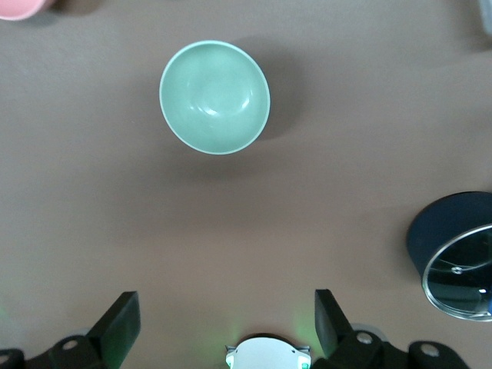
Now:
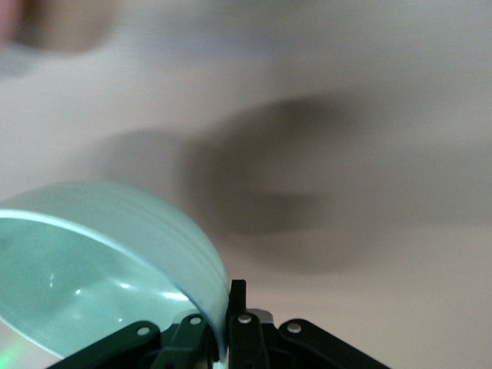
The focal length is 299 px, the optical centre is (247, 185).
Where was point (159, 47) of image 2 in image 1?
[126, 10]
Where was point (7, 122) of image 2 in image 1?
[32, 53]
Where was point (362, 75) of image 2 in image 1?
[214, 24]
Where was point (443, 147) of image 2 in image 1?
[250, 56]
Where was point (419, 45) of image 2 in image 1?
[232, 12]
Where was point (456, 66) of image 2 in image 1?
[247, 21]
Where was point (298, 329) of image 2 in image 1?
on the gripper
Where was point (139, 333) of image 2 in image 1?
on the gripper
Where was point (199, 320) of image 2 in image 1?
on the gripper
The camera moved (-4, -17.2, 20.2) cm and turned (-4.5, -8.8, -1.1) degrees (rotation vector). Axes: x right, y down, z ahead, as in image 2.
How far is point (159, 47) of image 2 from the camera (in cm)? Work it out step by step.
Same point in image 1: (126, 10)
Lens distortion: small
With the camera's turn undone = (126, 10) rotated by (4.5, 8.8, 1.1) degrees = (176, -15)
Disparity in y = -15 - 47 = -62 px
Pixels from centre = -15 - 185 = -200 px
Depth = (focal length × move down - pixels from centre × move ahead) / disparity = (299 × (-17.2) - (-200) × 20.2) / (-62) = (-5142.8 - (-4040)) / (-62) = -1102.8 / (-62) = 17.8 cm
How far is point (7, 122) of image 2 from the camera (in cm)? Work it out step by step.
Same point in image 1: (32, 53)
Lens distortion: small
With the camera's turn undone = (32, 53) rotated by (4.5, 8.8, 1.1) degrees = (91, 34)
Disparity in y = 34 - 122 = -88 px
Pixels from centre = 34 - 185 = -151 px
Depth = (focal length × move down - pixels from centre × move ahead) / disparity = (299 × (-17.2) - (-151) × 20.2) / (-88) = (-5142.8 - (-3050.2)) / (-88) = -2092.6 / (-88) = 23.8 cm
